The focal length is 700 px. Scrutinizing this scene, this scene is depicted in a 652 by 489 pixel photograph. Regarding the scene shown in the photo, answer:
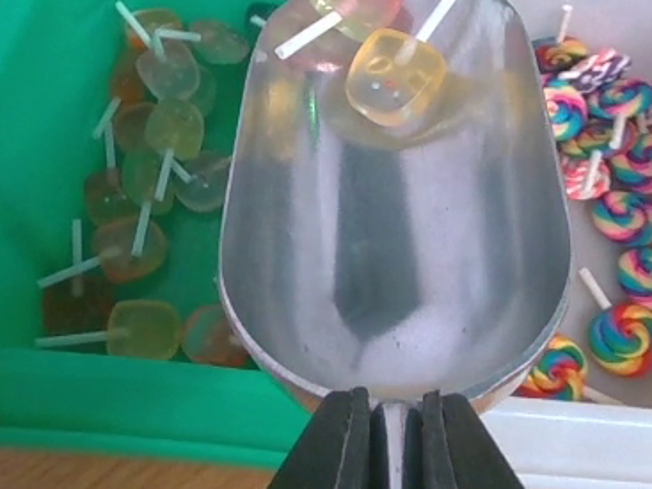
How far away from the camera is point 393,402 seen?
0.087 m

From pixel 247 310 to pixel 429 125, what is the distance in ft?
0.173

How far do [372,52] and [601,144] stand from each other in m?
0.146

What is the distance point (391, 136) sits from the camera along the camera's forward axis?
14.0cm

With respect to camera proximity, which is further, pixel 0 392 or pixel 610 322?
pixel 610 322

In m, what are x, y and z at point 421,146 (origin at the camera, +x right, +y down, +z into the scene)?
(0.019, -0.020, 0.137)

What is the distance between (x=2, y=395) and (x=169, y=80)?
0.407ft

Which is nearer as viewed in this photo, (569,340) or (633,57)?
(569,340)

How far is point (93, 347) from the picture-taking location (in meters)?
0.226

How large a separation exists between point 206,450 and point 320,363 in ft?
0.265

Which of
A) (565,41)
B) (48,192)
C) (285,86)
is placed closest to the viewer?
(285,86)

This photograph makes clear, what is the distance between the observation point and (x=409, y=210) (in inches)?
5.20

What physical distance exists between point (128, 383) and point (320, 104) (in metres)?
0.088

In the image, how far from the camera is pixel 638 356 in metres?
0.229

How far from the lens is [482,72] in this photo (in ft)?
0.454

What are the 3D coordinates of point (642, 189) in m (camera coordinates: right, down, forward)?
(0.122, -0.021, 0.256)

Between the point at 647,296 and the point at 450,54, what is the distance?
0.144 m

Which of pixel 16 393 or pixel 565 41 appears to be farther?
pixel 565 41

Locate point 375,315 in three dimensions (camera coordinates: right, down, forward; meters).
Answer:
(0.009, 0.012, 0.124)

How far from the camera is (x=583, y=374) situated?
0.740 ft

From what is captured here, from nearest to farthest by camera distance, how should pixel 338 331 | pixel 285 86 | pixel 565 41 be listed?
pixel 338 331 → pixel 285 86 → pixel 565 41

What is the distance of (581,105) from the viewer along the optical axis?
10.24 inches

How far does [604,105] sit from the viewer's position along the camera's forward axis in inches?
10.19
